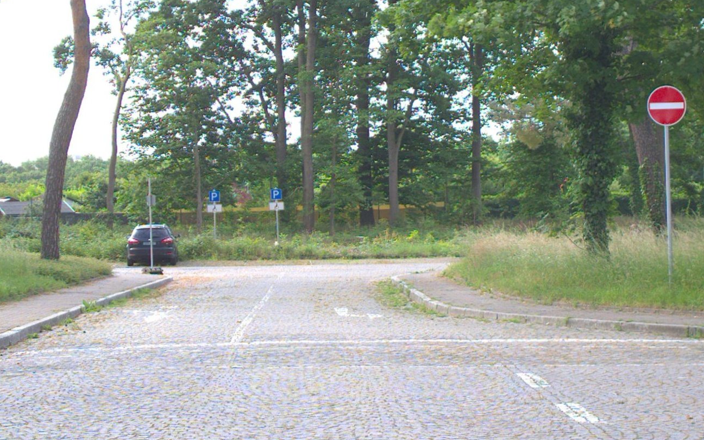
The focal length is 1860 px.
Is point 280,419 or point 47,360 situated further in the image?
point 47,360

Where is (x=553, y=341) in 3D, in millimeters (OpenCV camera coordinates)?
(2506, 1505, 23271)

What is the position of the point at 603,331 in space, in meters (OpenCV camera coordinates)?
(3.54, 1.56, 26.30)

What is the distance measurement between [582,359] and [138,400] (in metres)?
6.41

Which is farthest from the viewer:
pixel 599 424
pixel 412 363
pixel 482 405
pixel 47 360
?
pixel 47 360

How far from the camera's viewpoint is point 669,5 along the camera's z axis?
2956 cm

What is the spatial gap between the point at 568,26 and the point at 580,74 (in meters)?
0.88

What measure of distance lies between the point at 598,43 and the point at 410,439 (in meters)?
20.5

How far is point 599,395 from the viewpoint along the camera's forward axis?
15.9m

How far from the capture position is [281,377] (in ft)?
58.2

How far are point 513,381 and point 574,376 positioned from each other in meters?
0.71

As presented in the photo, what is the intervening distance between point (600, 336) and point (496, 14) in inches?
338

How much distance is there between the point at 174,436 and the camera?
505 inches

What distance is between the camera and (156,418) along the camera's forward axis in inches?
548

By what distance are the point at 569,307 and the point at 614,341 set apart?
7.02 meters

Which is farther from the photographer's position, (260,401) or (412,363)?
(412,363)

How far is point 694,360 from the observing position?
20144 millimetres

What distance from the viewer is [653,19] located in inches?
1283

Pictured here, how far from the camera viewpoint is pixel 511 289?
117 ft

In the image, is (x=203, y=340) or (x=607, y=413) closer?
(x=607, y=413)

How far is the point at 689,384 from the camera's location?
55.2 feet

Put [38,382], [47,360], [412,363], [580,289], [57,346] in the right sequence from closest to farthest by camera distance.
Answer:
[38,382] → [412,363] → [47,360] → [57,346] → [580,289]

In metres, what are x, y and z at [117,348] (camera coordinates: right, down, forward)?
(-2.95, 1.60, 23.30)
